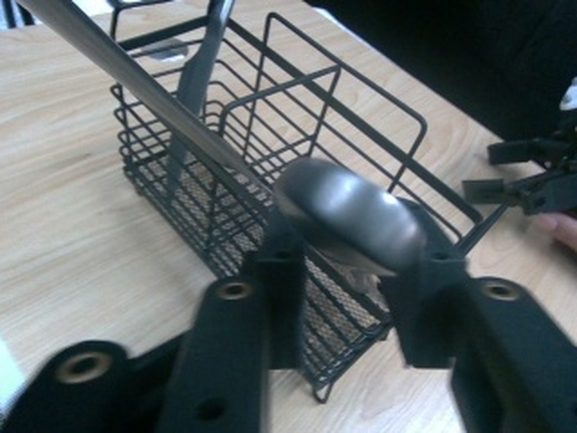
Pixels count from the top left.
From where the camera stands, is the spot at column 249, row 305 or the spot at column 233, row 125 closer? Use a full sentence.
Looking at the spot at column 249, row 305 and the spot at column 233, row 125, the camera sits closer to the spot at column 249, row 305.

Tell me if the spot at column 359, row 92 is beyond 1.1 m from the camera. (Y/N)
N

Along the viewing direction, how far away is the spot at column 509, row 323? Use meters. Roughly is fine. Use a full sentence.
The picture puts the spot at column 509, row 323 at a depth of 0.06 m.

